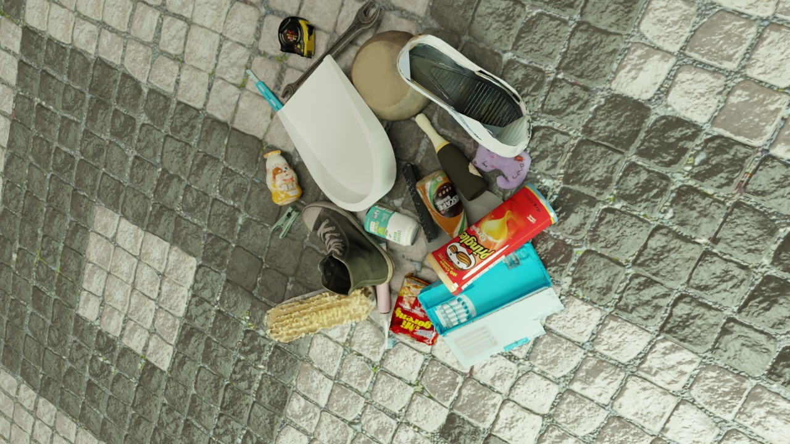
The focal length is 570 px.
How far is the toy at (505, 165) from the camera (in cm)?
98.7
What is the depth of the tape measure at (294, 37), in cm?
109.3
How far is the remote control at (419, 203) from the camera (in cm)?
104.7
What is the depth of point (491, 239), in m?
0.914
